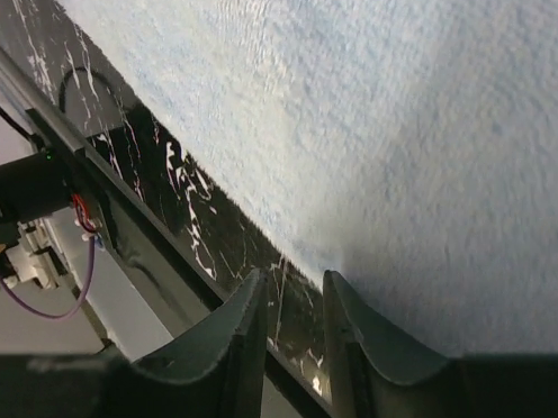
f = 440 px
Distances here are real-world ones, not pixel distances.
The segment joining the spot at (x=510, y=201) and the spot at (x=131, y=283) has a length of 0.450 m.
Measured point to point, the spot at (x=338, y=241) and the spot at (x=433, y=19) are 0.081 m apart.
Out of the spot at (x=338, y=241) and the spot at (x=162, y=198), the one further from the camera is the spot at (x=162, y=198).
As the crow flies, the spot at (x=234, y=53) to the spot at (x=541, y=83) is 0.105 m.
Between the spot at (x=433, y=19) and the spot at (x=131, y=283), the one closer to the camera is the spot at (x=433, y=19).
